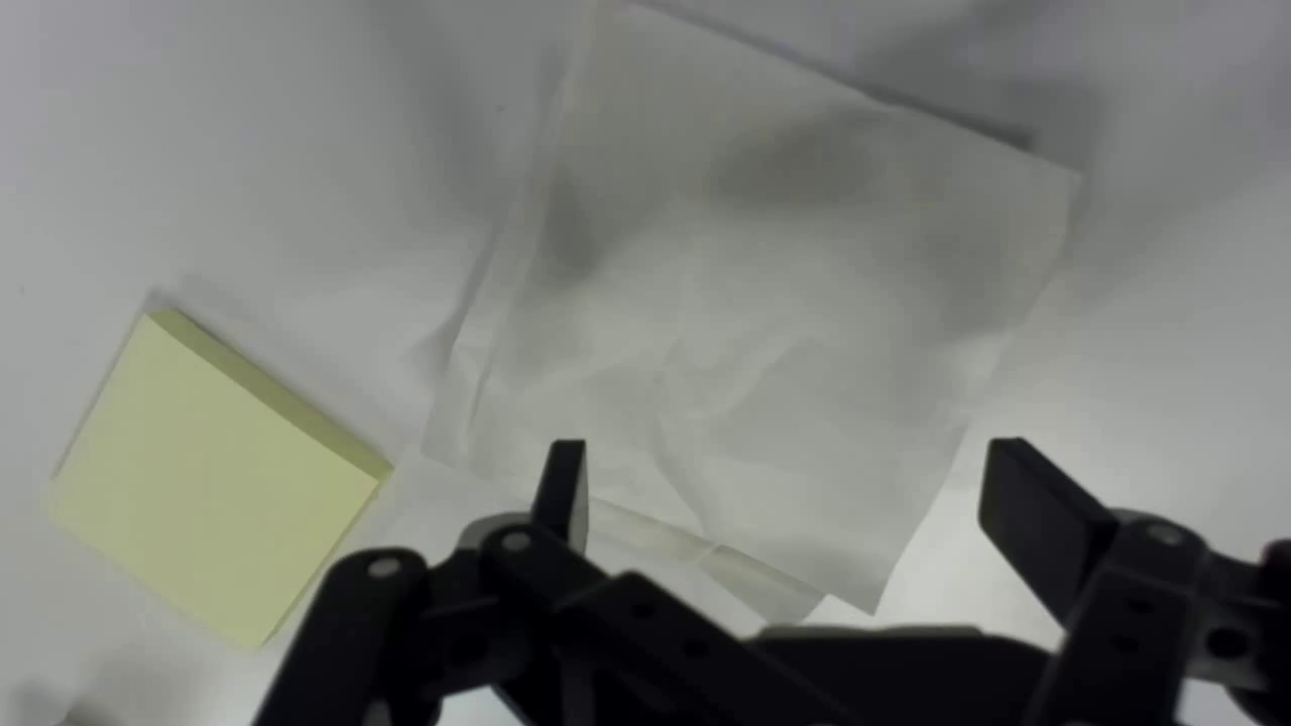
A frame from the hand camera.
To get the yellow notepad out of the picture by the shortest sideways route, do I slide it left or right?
Left.
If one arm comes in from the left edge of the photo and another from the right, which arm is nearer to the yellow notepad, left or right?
Left.
